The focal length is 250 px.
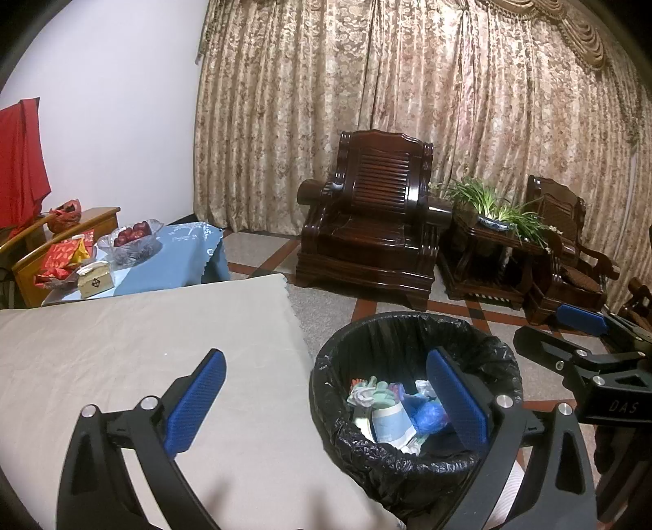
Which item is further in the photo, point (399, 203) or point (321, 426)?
point (399, 203)

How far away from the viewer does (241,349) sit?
1.331 feet

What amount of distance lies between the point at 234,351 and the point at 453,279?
1455 mm

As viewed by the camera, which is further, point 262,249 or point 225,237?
point 225,237

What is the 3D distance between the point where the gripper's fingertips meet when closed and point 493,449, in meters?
0.099

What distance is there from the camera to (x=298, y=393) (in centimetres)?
34.1

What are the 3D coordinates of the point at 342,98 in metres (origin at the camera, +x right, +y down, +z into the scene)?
(0.133, -1.414, 1.608)

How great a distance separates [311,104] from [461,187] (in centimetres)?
137.2

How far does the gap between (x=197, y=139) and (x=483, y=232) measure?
8.628 feet

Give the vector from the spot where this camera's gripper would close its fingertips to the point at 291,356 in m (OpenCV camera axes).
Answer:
(-0.058, 0.098, 0.276)

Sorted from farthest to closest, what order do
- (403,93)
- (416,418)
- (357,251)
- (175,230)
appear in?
(403,93)
(357,251)
(175,230)
(416,418)

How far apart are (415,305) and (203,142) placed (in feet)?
7.934

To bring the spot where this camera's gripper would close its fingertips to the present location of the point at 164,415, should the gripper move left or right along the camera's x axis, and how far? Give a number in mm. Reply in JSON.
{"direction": "left", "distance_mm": 54}

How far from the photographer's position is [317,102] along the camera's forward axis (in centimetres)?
170.1

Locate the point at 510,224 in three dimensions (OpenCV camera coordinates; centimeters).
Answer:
(118.7, -34.5, 126.2)

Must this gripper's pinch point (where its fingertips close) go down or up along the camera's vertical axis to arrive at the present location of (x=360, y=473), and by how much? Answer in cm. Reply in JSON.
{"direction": "down", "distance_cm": 19.1}

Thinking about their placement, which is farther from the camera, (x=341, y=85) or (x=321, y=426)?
(x=341, y=85)

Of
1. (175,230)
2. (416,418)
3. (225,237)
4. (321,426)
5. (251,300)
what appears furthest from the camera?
(225,237)

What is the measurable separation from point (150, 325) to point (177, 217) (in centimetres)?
217.6

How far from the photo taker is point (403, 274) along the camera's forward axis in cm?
130.6

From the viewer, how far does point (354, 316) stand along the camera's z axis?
1.308 meters

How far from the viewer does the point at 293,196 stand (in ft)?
7.031

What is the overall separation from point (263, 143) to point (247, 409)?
2202mm

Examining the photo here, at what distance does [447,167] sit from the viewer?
1.615 metres

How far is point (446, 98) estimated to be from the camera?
140.3 centimetres

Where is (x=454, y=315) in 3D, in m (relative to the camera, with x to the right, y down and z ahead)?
(0.758, 0.223, 1.325)

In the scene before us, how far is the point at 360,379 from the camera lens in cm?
44.6
